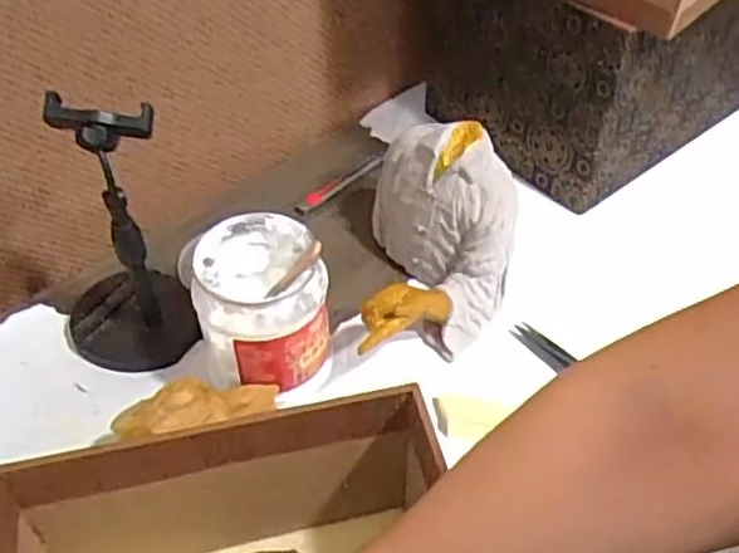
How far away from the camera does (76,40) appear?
2.441 ft

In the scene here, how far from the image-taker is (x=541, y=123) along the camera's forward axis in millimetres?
841

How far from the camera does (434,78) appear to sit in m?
0.963

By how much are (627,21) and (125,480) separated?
0.586m

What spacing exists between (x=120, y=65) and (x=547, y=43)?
432 mm

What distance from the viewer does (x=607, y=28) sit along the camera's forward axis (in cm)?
73.1

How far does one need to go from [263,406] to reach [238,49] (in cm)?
42.4

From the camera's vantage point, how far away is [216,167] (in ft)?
3.020

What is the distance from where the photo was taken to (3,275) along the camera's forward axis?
82.9 cm

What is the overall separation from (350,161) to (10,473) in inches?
25.87

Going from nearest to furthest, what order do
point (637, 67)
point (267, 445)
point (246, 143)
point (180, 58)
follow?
point (267, 445) < point (637, 67) < point (180, 58) < point (246, 143)

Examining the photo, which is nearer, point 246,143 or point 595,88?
point 595,88

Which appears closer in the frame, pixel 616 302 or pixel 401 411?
pixel 401 411

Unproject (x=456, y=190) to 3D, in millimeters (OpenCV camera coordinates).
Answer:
(82, -81, 726)

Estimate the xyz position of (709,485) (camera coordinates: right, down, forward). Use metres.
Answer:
(0.120, 0.074, 0.274)

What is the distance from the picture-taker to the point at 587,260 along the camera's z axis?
97.9 cm

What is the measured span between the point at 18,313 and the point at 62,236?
0.104 meters

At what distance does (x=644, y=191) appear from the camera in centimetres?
95.2

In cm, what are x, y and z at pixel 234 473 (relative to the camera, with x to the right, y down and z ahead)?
(-8.5, 12.4, 48.9)

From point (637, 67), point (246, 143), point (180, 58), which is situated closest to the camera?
point (637, 67)

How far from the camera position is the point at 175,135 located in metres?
0.869

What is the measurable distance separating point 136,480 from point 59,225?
45.0cm

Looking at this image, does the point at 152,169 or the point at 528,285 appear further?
the point at 528,285
